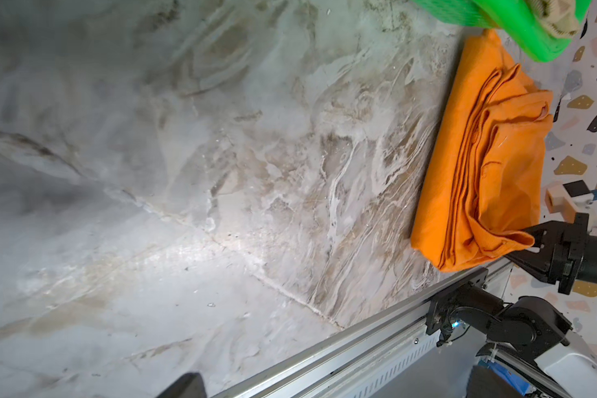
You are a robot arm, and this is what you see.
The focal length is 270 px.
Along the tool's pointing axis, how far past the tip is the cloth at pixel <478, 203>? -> 249 mm
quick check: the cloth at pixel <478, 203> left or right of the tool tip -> Right
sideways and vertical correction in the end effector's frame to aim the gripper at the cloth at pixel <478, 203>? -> Right: 174 mm / down: 44 mm
